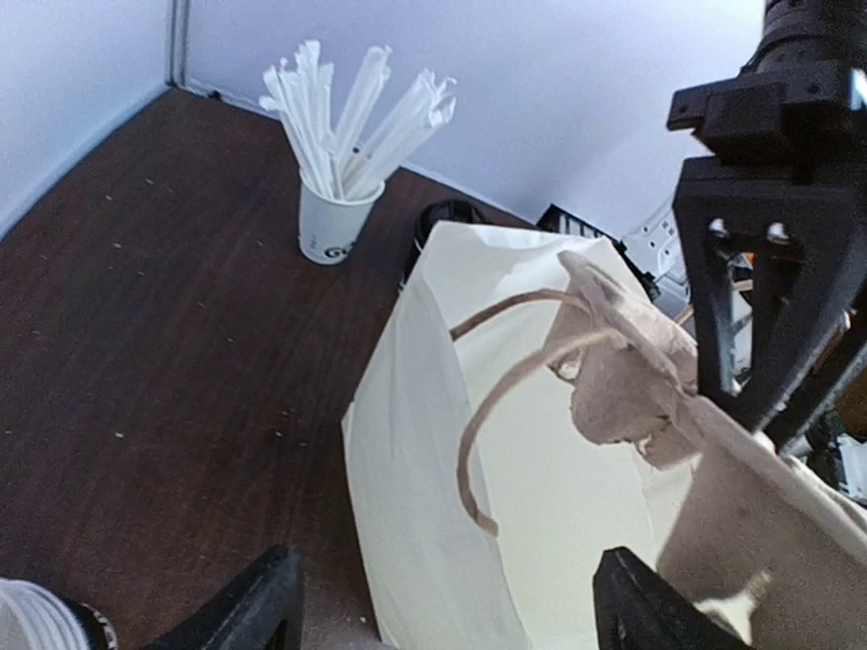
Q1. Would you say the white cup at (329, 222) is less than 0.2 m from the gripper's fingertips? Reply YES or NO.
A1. NO

